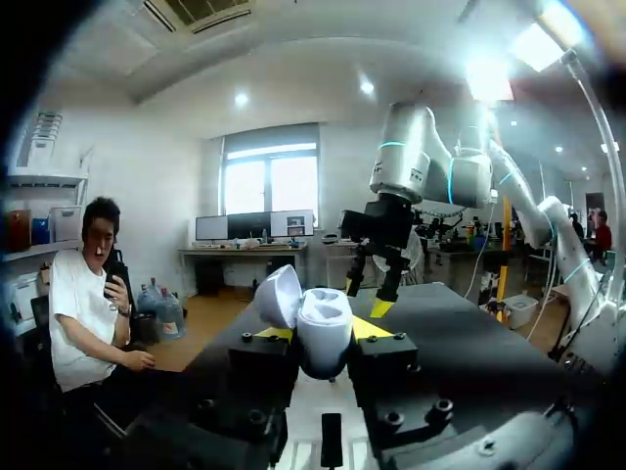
Tell me if the spot at pixel (215,160) is beyond 5m from the camera. True or false?
false
Tell me if the case at pixel (322,328) is beyond 0.2m from the camera. True or false?
false
Tell me if the spot at pixel (253,156) is beyond 4m from the camera. True or false?
false
Tell me if the spot at pixel (221,98) is beyond 4m from the camera. True or false?
false
Tell me if the spot at pixel (362,127) is beyond 5m from the camera. True or false?
false
